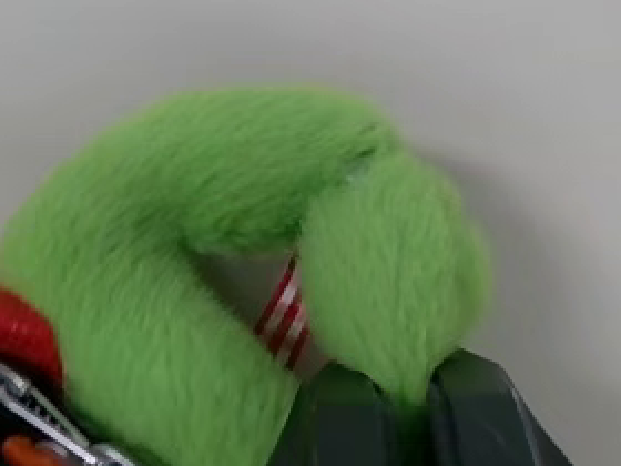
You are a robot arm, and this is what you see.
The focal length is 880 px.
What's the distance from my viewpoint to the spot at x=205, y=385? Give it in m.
Maybe 0.089 meters.
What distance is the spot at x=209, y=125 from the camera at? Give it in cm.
Roughly 9.7 centimeters from the viewpoint.
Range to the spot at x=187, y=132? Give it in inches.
Roughly 3.8 inches from the viewpoint.
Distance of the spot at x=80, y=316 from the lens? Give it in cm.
I'd say 9.3 centimeters.
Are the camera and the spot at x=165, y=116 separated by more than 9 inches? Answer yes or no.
No
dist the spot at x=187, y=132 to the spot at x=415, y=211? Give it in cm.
Somewhere around 2.7 centimeters.
